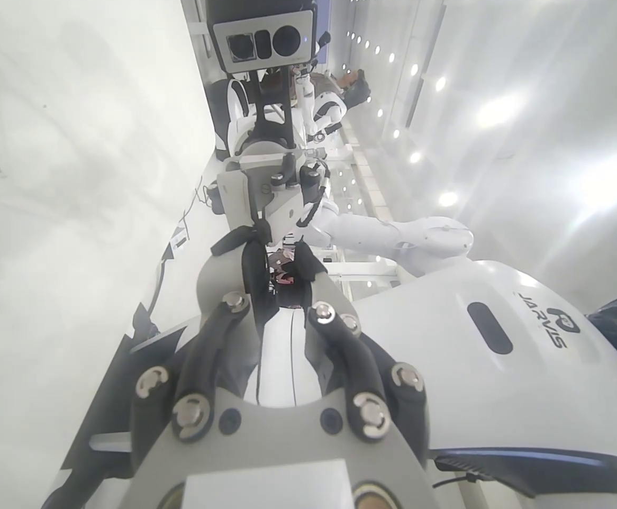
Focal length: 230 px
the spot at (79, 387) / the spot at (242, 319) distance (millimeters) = 280
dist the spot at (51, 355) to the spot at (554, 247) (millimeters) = 5108
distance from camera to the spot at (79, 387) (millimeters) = 225
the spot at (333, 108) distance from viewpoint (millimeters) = 2112
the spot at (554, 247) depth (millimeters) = 3710
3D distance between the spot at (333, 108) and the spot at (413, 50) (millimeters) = 4586
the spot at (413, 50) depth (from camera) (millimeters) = 5081
